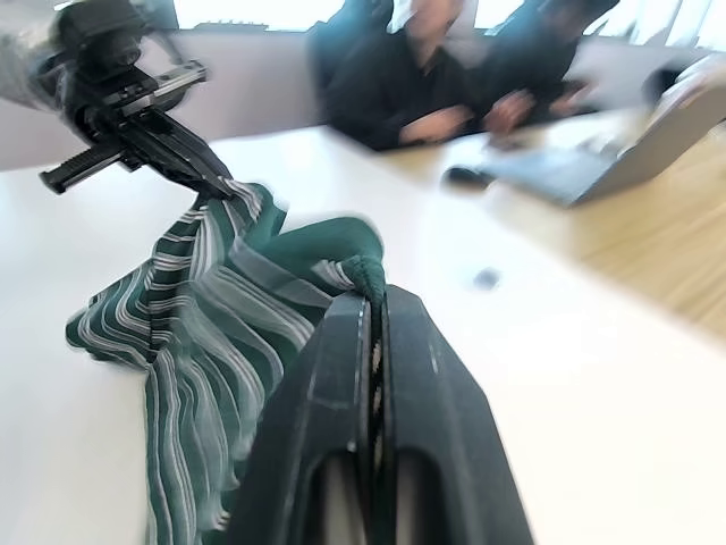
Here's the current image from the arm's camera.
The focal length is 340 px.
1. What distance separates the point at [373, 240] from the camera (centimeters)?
It's about 10.7 cm away.
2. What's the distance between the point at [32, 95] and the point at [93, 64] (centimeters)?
Roughly 7.5 cm.
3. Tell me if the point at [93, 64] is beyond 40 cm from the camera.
No.
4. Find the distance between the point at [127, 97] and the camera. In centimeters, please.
Estimated at 23.3 cm.
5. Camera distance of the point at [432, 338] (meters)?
0.070 m from the camera.
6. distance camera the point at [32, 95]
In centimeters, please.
Roughly 25.0 cm.
